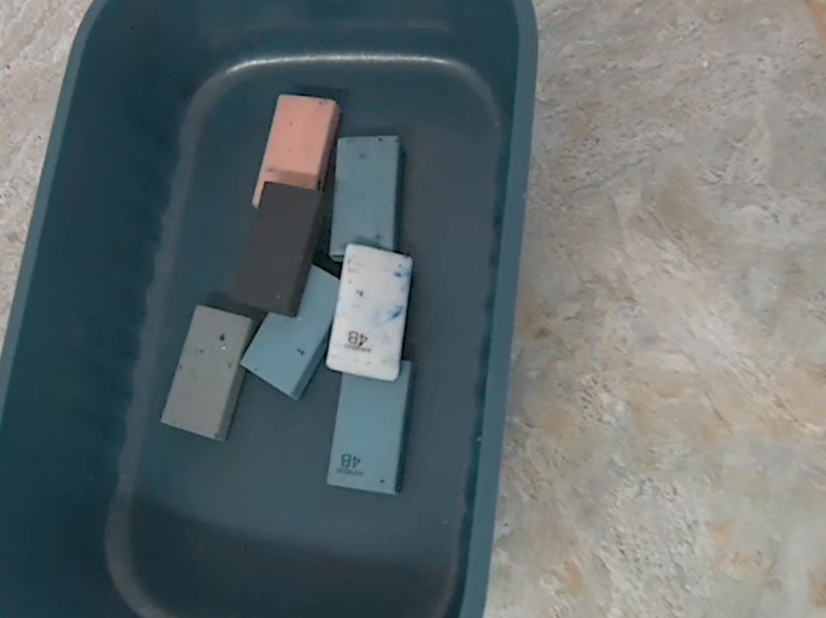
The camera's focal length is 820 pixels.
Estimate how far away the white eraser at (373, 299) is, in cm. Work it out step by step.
Real size ≈ 4.5 cm
Edge pixels: (361, 375), (382, 250)
Apparent size = √((382 - 361)² + (375 - 250)²) = 127 px
Depth = focal length × real size / apparent size = 820 × 4.5 / 127 = 29.1 cm
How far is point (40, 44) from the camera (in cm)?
38.0
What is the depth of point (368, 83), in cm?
32.9
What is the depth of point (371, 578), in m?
0.28
